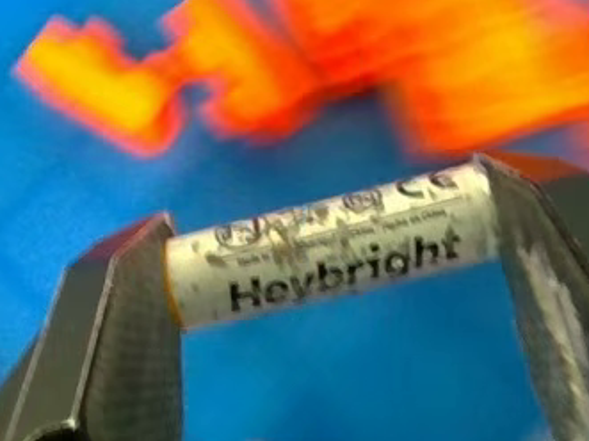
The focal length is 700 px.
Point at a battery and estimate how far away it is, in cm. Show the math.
Position in the image: (331, 244)
Edges: (322, 200), (344, 294)
Apparent span = √((344 - 322)² + (294 - 200)²) = 97 px
True span ≈ 1.3 cm
Depth = focal length · true span / apparent span = 700 · 1.3 / 97 = 9.4 cm
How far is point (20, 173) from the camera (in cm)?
17.0
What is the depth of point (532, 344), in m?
0.08
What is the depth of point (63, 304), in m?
0.08
